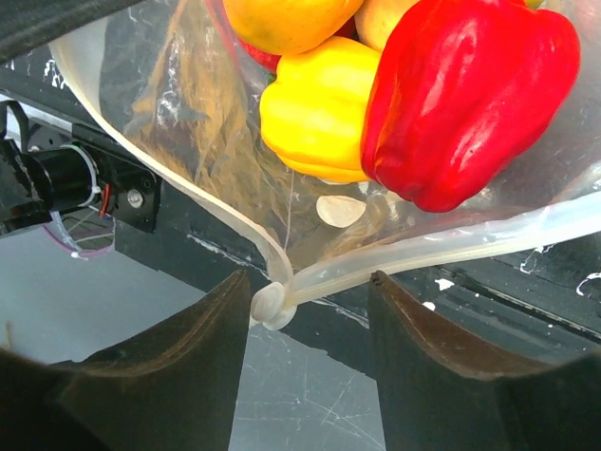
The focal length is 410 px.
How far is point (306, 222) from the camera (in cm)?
31.3
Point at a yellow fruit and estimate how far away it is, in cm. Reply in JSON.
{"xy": [286, 24], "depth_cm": 17.5}
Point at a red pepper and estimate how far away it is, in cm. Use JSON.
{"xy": [481, 59], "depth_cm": 14.1}
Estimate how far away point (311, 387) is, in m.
0.41
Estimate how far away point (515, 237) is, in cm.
13.2
